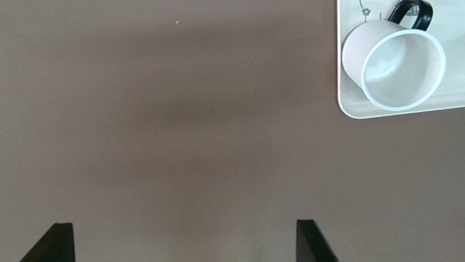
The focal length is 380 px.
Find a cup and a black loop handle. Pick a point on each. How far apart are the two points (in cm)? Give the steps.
Cup: at (397, 62), depth ≈ 50.0 cm
Black loop handle: at (425, 10), depth ≈ 40.6 cm
Gap across the image ≈ 5.3 cm
Depth gap = 50.0 - 40.6 = 9.4 cm
Straight-line distance = √(gap across the image² + depth gap²) = √(5.3² + 9.4²) = 10.8 cm
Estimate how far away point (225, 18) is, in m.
0.48
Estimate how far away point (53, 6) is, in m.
0.47
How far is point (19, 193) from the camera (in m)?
0.56
